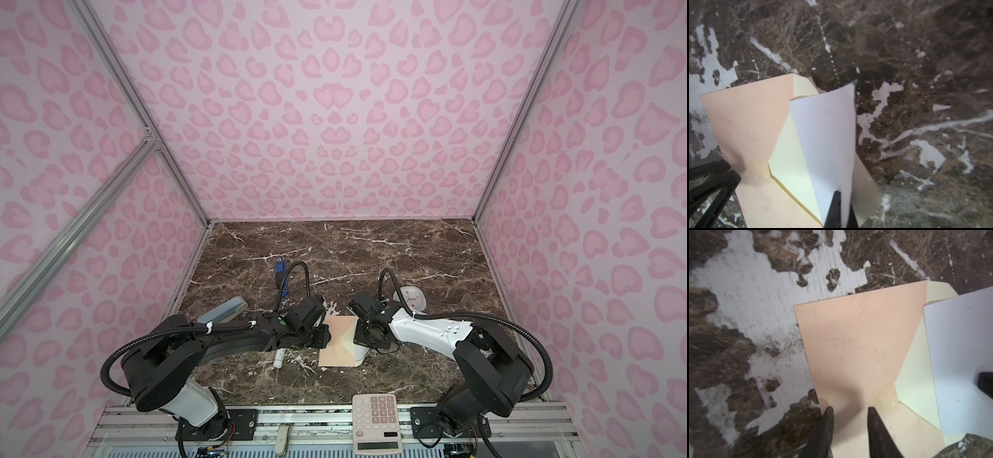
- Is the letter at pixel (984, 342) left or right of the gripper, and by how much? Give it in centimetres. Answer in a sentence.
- Measured left/right from the fingertips, the letter at pixel (984, 342) sits 11.4 cm to the right.
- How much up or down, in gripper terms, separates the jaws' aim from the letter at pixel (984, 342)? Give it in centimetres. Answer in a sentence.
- In the gripper frame, the vertical correction needed to align with the letter at pixel (984, 342) is 3.4 cm up.
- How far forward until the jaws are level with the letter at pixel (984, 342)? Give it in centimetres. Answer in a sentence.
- The remaining forward travel before the fingers are even with the letter at pixel (984, 342) is 3.6 cm.
